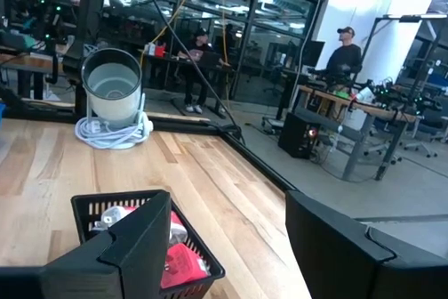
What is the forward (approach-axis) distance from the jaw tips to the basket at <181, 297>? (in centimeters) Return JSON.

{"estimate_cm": 9.9}

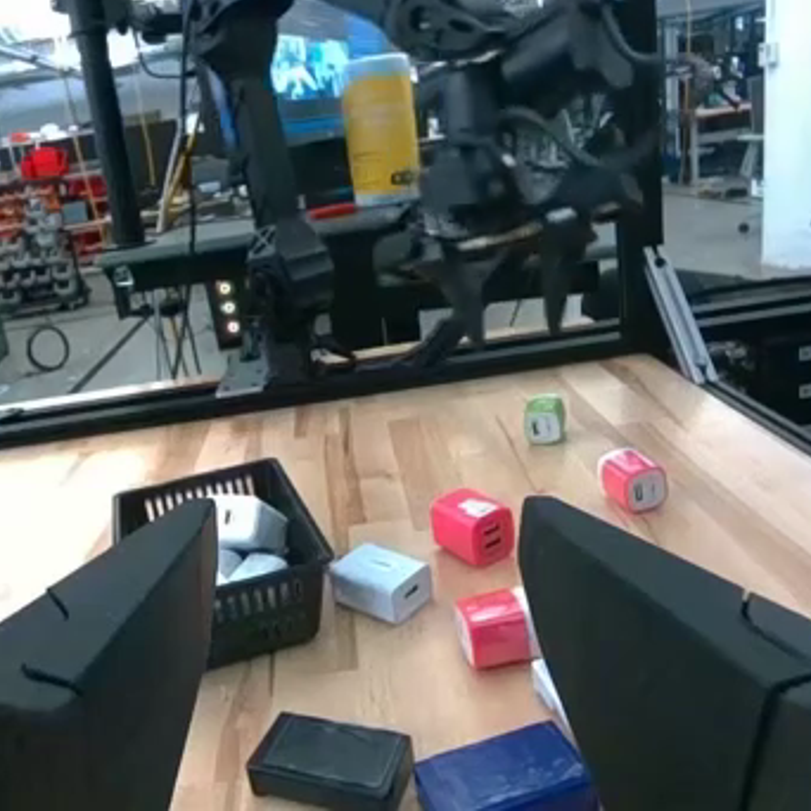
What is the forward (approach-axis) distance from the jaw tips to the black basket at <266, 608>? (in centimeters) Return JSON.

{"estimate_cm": 23.4}

